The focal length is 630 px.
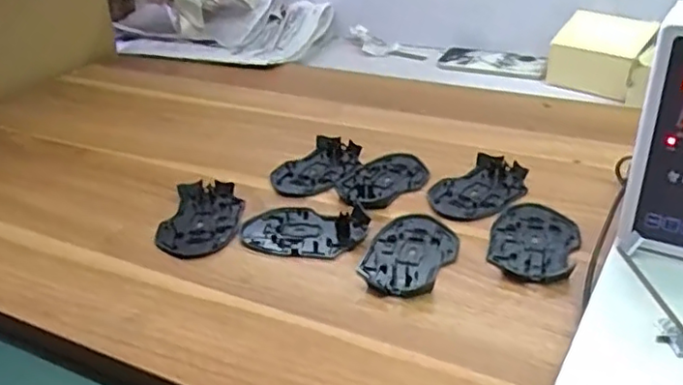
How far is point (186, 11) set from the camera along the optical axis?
1.09 meters

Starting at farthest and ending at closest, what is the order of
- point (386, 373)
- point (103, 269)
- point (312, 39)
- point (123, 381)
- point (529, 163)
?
point (312, 39) > point (529, 163) > point (103, 269) > point (123, 381) > point (386, 373)

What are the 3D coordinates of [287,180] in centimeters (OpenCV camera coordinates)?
(-5.7, -1.3, 67.2)

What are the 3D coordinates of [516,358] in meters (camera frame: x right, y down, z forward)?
(0.122, 0.116, 0.441)

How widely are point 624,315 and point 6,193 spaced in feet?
2.03

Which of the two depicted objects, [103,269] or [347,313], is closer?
[347,313]

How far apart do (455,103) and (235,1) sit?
503 millimetres

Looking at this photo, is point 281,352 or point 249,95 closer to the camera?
point 281,352

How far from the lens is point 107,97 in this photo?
831 millimetres

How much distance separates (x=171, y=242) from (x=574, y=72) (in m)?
0.65

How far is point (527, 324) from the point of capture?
1.541ft

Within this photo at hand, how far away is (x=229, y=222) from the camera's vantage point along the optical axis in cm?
60.6

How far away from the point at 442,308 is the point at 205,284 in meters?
0.20

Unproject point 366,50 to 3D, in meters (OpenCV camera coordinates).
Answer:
(0.042, -0.240, 1.072)

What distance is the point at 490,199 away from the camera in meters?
0.62

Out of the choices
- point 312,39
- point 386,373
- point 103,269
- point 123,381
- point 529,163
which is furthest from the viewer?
point 312,39

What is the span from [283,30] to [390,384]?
0.83 m

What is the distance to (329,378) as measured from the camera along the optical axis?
0.44 m

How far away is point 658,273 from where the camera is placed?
0.47 meters

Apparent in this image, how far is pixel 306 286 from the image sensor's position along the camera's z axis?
0.53m

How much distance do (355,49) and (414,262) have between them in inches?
25.30

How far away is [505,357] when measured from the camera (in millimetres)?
443

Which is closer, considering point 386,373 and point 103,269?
point 386,373
